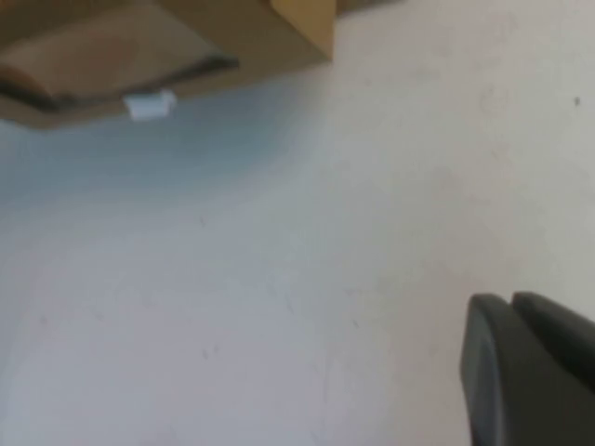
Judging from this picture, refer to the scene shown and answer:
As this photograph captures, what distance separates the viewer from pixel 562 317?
0.318 ft

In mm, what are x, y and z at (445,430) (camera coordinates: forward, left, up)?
(314, -86, -112)

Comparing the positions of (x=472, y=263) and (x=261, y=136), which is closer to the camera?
(x=472, y=263)

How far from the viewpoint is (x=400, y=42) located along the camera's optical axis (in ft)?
1.43

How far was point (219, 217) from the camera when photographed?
0.46 metres

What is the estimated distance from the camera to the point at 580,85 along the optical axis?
0.35 meters

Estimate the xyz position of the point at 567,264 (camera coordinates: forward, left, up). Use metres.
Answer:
(0.312, -0.153, -0.019)

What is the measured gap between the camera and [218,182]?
473mm

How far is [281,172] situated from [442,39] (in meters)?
0.15

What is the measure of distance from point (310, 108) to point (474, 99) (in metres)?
0.13

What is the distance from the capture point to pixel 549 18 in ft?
1.24

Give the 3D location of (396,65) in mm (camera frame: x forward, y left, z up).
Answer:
(425, -80, 124)

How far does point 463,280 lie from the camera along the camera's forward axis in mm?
339

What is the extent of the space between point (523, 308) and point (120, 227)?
0.46 m

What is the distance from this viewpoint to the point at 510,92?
1.218 ft

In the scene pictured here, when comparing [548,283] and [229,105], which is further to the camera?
[229,105]

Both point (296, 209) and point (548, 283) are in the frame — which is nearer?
point (548, 283)

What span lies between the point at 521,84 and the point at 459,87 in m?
0.04

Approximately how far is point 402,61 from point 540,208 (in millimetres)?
160

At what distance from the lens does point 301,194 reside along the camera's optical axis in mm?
423

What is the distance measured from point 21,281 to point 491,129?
18.09 inches
